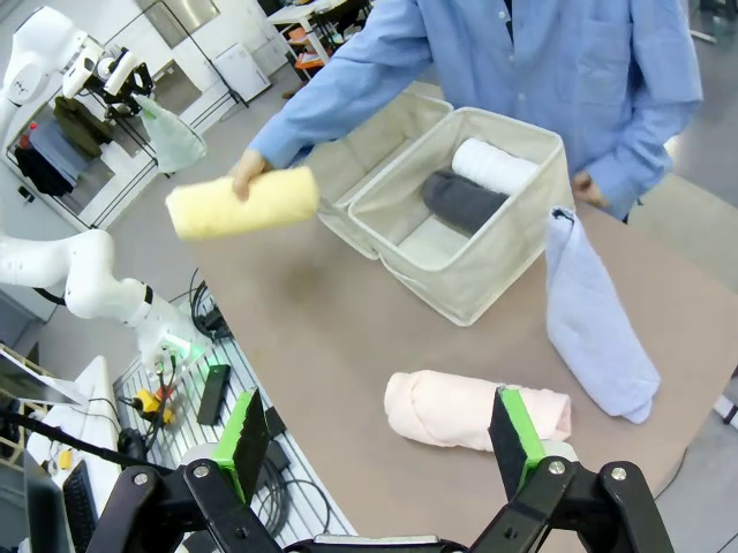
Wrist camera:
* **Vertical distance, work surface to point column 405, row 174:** 11.2 cm.
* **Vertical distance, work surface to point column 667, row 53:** 23.2 cm.
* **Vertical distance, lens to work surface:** 53.6 cm.
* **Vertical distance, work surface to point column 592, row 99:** 15.5 cm.
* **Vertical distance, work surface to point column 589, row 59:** 22.3 cm.
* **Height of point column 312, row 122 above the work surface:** 24.9 cm.
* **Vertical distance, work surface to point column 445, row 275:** 13.0 cm.
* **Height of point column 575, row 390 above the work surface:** 0.0 cm.
